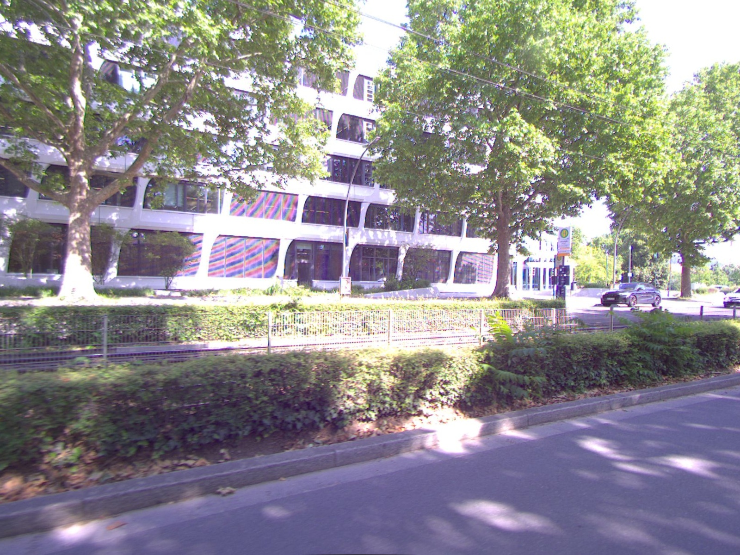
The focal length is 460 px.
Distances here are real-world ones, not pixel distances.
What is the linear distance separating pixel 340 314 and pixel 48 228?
70.9 ft

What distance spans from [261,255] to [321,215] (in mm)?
6025

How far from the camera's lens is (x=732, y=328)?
8864 millimetres

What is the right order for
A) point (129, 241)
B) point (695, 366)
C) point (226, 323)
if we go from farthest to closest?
1. point (129, 241)
2. point (226, 323)
3. point (695, 366)

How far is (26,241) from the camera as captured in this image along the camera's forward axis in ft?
78.5

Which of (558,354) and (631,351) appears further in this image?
(631,351)

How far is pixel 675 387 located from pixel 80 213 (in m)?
21.6

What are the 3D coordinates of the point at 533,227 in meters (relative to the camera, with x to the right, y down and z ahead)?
(11.95, -3.51, 33.59)

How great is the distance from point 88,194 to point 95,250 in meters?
6.64

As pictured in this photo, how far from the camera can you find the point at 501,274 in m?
32.3

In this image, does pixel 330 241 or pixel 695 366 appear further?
pixel 330 241

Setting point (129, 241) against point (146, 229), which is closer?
point (146, 229)

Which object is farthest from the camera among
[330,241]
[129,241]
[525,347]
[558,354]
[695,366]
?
[330,241]

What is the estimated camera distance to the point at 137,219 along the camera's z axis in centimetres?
3050

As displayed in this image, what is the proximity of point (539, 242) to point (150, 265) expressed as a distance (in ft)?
216

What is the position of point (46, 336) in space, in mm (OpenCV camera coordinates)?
(-6470, 1144, 8980)

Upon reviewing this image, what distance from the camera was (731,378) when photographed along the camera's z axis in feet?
25.6

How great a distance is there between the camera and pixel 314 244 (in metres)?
37.5

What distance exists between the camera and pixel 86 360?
7394mm

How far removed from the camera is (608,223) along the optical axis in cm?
4551

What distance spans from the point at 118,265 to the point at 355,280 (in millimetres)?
16837

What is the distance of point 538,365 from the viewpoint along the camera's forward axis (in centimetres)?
603

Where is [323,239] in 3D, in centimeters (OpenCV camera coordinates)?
(-393, -305, 3793)
